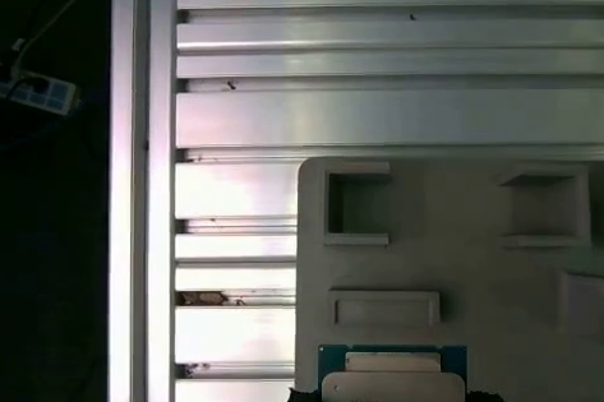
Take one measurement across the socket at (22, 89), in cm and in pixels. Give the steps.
Actual size ≈ 7.0 cm
Endpoints: (19, 102), (28, 71)
Size in pixels = √((28 - 19)² + (102 - 71)²) = 32 px
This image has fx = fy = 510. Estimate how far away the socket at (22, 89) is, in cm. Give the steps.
Depth = focal length × actual size / size in pixels = 510 × 7.0 / 32 = 111.6 cm
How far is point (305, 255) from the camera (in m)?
0.272
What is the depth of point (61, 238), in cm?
109.2
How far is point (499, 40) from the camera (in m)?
0.284
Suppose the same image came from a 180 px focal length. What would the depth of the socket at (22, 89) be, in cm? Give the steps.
Depth = focal length × actual size / size in pixels = 180 × 7.0 / 32 = 39.4 cm
